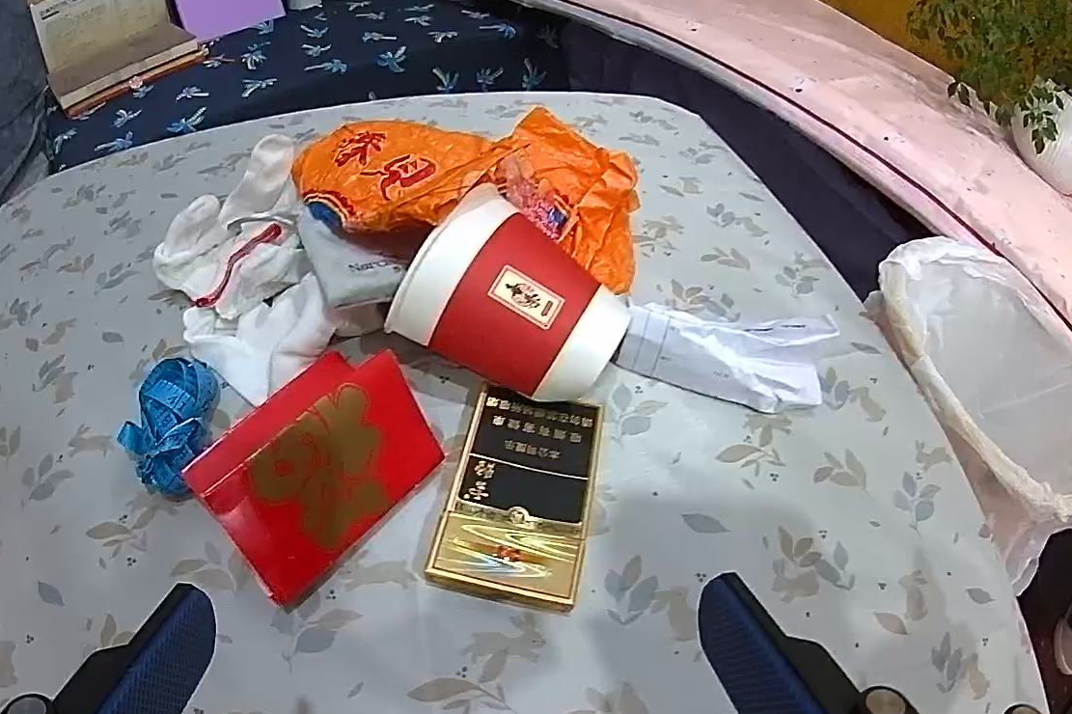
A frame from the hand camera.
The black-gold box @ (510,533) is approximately 0.054 m in width.
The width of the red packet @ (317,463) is 0.063 m.
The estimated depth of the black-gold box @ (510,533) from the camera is 0.220 m.
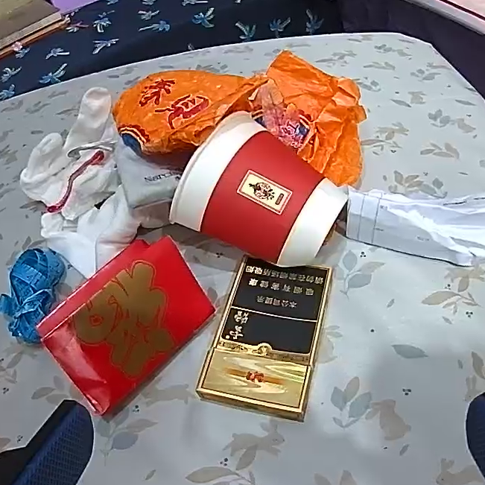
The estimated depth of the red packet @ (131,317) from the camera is 0.234 m.
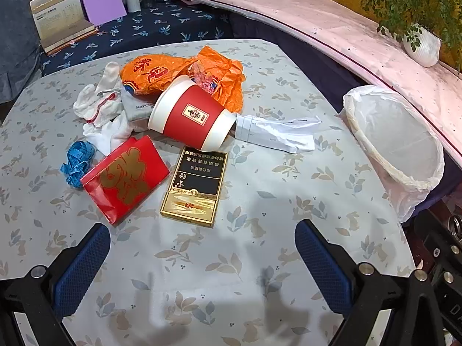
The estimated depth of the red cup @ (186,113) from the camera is 0.250 m.
